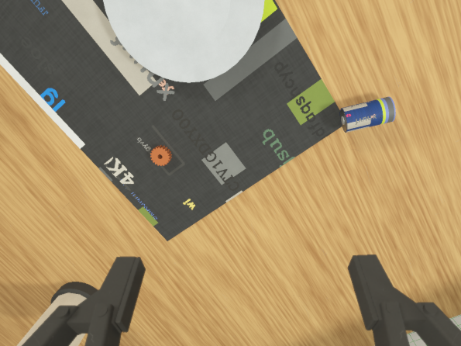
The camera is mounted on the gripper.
Distance, please: fingertips to the battery.
30.2 cm
For the fingertips, which is closer: the surface at (242, 25) or the surface at (452, 30)?
the surface at (242, 25)
How far is the gear from where the fingertips are?
31.7 cm
What's the lateral misalignment of the surface at (266, 6) relative to the jaws?
right by 2.6 cm
Would moving the gripper 20 cm in its pointing direction leave it still before the surface at (266, 6)? Write 1 for yes and 0 for no.
1
